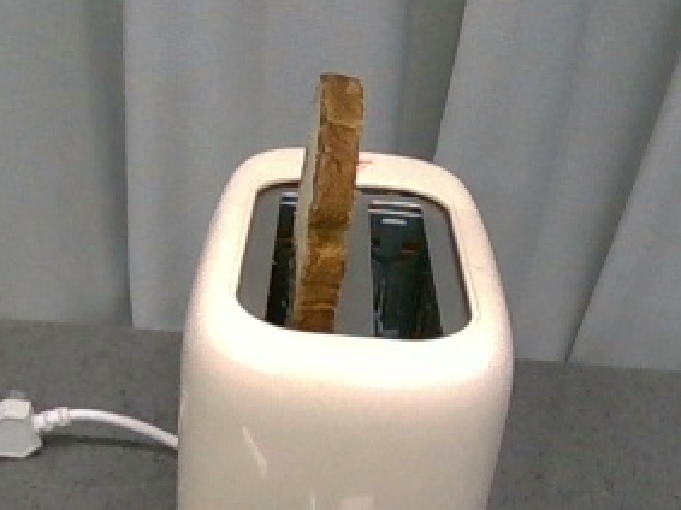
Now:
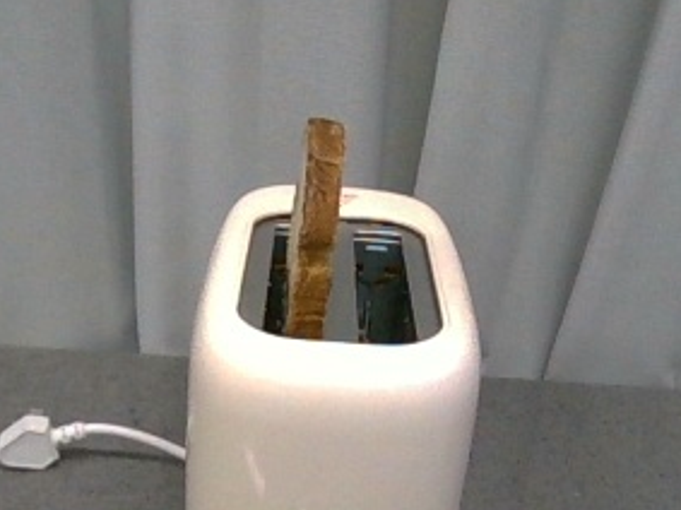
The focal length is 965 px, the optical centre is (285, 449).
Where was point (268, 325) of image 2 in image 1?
[272, 311]
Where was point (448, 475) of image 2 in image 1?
[474, 485]
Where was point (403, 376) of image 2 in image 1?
[424, 375]
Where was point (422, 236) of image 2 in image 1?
[445, 209]
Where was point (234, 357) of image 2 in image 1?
[233, 349]
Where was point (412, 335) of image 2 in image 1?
[435, 326]
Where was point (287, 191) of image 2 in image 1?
[295, 155]
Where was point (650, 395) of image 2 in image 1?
out of view
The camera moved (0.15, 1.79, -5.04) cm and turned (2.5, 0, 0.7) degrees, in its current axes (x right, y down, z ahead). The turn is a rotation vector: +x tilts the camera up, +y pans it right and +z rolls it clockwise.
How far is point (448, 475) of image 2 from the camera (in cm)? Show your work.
In image 1: (474, 485)
Lens distortion: small
With the camera's turn undone = (474, 485) rotated by (-2.5, 0, -0.7) degrees = (475, 525)
Parallax in y = 525 - 475 = 50 px
Pixels from centre = 525 - 449 = 76 px
Depth = (focal length * move down - pixels from centre * move ahead) / parallax = (965 * 1.79 - 76 * (-5.04)) / 50 = (1727.35 - (-383.04)) / 50 = 2110.39 / 50 = 42.2 cm
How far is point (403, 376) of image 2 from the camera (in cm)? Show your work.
In image 1: (424, 375)
Lens distortion: small
With the camera's turn undone = (424, 375) rotated by (-2.5, 0, -0.7) degrees = (423, 416)
Parallax in y = 416 - 376 = 40 px
Pixels from centre = 416 - 449 = -33 px
Depth = (focal length * move down - pixels from centre * move ahead) / parallax = (965 * 1.79 - (-33) * (-5.04)) / 40 = (1727.35 - 166.32) / 40 = 1561.03 / 40 = 39.0 cm
